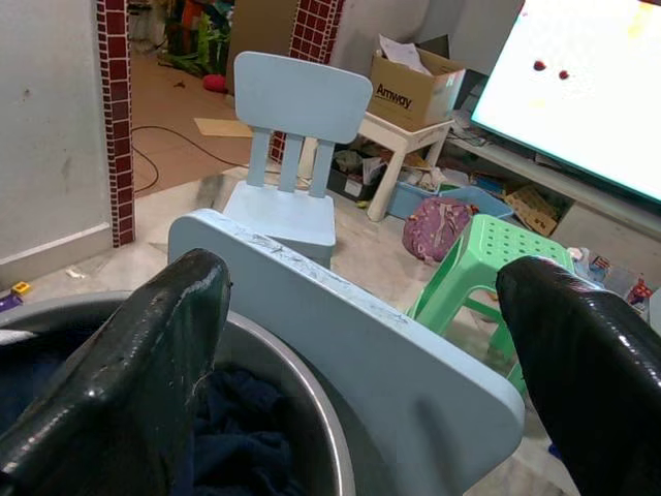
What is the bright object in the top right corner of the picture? It is a large, lit-up screen.
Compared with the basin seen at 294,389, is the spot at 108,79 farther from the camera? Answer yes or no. yes
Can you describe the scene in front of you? I'm looking at a cluttered room with pale blue furniture, a green plastic stool and a large metal tub holding dark blue cloth. Behind them are a cardboard box on a small table, a bag on the floor and a bright screen. A doorway edged with dark red tiles leads to another area.
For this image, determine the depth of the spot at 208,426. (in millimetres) 330
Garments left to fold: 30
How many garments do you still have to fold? 30 garments.
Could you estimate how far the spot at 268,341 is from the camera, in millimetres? 367
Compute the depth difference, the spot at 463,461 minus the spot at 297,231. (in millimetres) -724
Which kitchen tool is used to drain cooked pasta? A colander.
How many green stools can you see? Just one.
